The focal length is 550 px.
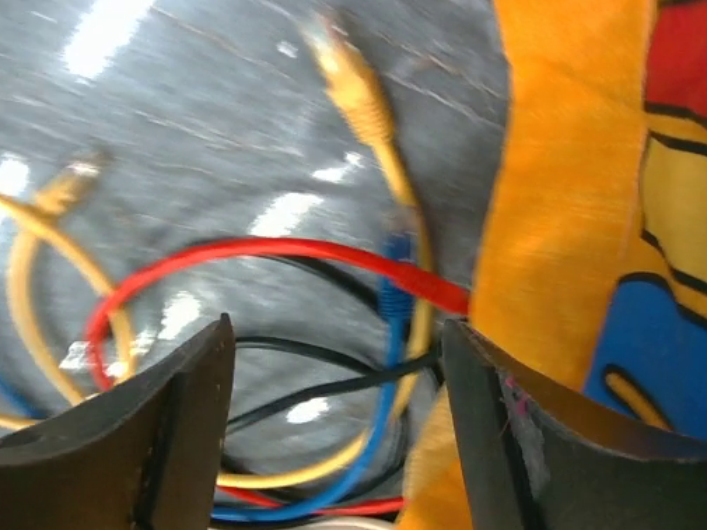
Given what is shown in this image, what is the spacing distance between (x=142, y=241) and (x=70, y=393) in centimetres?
10.4

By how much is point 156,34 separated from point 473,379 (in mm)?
150

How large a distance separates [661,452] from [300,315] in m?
0.178

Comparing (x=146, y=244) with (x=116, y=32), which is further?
(x=146, y=244)

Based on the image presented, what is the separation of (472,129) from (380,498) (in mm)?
191

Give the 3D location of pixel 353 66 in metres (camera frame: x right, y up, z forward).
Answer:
(0.000, 0.064, 0.175)

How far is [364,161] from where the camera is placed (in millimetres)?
194

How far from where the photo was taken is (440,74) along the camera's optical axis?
17.6 cm

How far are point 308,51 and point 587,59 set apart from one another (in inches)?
3.32

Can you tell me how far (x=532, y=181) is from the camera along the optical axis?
0.533 ft

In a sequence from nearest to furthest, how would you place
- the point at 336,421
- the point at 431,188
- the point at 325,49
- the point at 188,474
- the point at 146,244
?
the point at 188,474 < the point at 325,49 < the point at 431,188 < the point at 146,244 < the point at 336,421

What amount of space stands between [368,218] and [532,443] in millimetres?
132

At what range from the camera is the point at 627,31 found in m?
0.138

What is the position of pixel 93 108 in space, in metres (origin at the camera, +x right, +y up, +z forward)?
(-0.094, 0.057, 0.195)

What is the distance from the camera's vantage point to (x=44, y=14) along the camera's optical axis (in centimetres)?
18.0

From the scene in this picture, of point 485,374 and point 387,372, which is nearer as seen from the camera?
point 485,374

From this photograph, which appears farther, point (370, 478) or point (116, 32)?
point (370, 478)

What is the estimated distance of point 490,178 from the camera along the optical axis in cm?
19.2

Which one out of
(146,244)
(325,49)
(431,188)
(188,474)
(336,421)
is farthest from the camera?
(336,421)

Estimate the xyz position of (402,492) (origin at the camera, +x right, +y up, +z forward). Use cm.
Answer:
(2.5, -11.5, 27.6)

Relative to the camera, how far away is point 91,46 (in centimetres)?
18.4

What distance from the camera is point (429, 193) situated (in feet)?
0.649

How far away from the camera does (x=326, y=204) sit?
205 millimetres
